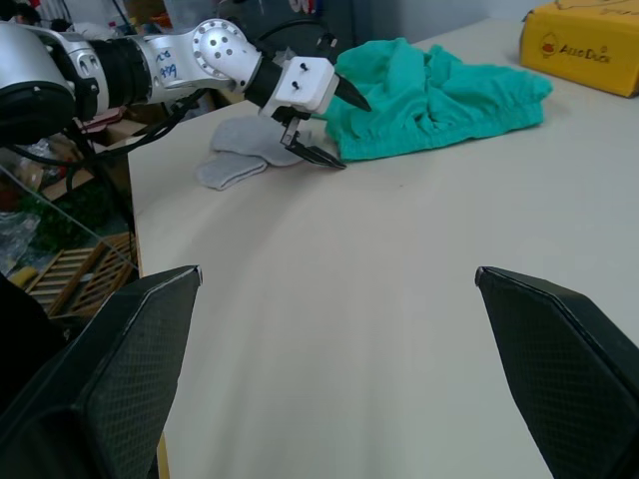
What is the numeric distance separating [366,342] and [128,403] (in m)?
0.211

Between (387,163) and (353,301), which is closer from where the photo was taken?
(353,301)

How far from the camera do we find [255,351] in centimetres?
27.5

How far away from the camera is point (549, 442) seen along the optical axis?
0.071 metres

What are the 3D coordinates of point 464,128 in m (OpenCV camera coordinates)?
(0.167, -0.124, 0.446)

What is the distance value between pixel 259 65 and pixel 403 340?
0.938 feet

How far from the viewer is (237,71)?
0.370m

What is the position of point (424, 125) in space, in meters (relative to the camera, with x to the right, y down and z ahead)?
(0.124, -0.131, 0.457)

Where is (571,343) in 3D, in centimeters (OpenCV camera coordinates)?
(4.3, 1.8, 6.6)

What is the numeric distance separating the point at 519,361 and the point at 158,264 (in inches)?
14.24

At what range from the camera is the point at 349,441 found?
0.213m

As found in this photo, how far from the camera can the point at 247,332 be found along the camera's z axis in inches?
11.39

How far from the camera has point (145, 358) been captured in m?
0.069

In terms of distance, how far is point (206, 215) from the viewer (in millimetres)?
437

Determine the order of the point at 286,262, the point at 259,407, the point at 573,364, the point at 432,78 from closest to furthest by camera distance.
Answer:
the point at 573,364 → the point at 259,407 → the point at 286,262 → the point at 432,78

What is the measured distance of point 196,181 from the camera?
50.2cm

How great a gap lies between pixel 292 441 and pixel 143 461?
0.566 feet

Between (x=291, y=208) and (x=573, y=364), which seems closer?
(x=573, y=364)

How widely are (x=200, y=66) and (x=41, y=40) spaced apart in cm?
12.2

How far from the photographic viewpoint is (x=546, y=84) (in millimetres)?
433

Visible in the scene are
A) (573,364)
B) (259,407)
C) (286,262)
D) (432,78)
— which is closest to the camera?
(573,364)

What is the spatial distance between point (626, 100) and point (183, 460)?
0.563m
